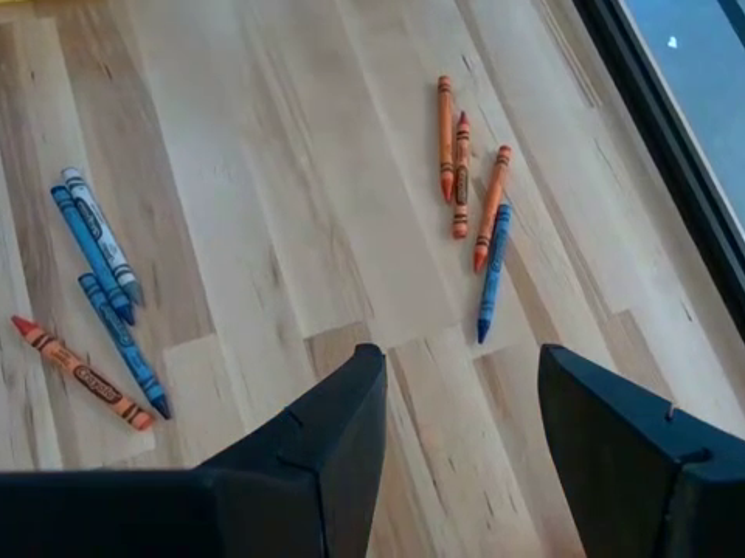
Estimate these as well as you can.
Query: To reach the orange crayon located at (460,230) starting at the blue crayon located at (142,372), which would be the wrong way to move in the image, left or right?
Result: Left.
Query: Would a small leftward step of the gripper, as seen by the wrist camera, shrink its side-to-side gap to the blue crayon located at (142,372)?
Result: Yes.
Query: If a cover slid in from the right edge of the image, would the orange-red crayon located at (38,338) be hidden after or before the orange crayon located at (460,230)?
Result: After.
